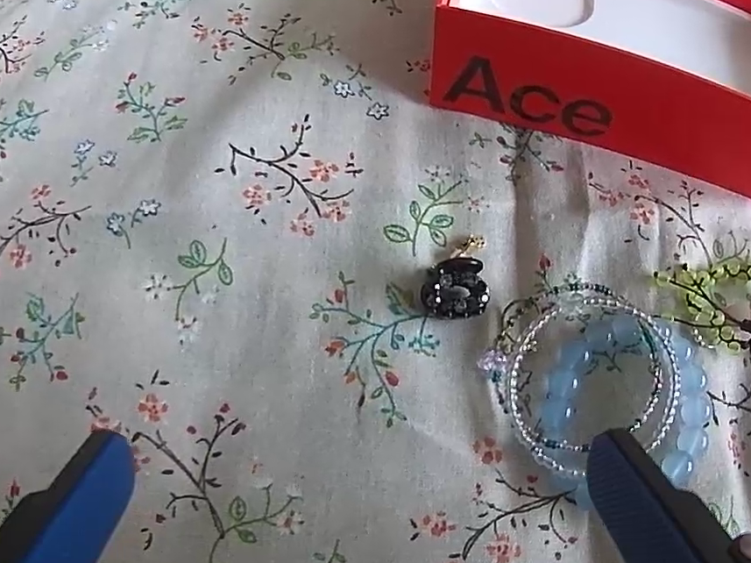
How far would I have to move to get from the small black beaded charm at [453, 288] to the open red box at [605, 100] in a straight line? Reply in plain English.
Roughly 10cm.

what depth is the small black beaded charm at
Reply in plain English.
18cm, roughly.

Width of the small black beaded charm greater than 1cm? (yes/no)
Yes.

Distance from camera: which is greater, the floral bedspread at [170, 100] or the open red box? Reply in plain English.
The floral bedspread is more distant.

